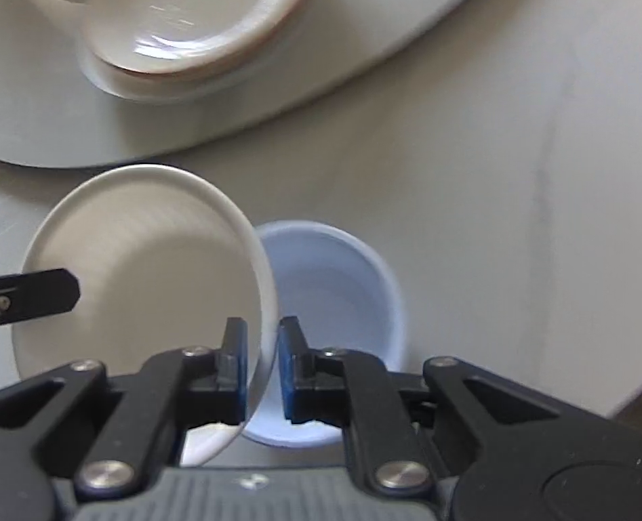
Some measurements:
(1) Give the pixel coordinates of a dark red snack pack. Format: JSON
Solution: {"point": null}
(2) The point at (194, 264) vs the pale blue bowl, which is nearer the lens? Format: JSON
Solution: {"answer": "point at (194, 264)"}
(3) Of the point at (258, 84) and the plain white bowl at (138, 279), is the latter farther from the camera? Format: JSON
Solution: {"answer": false}
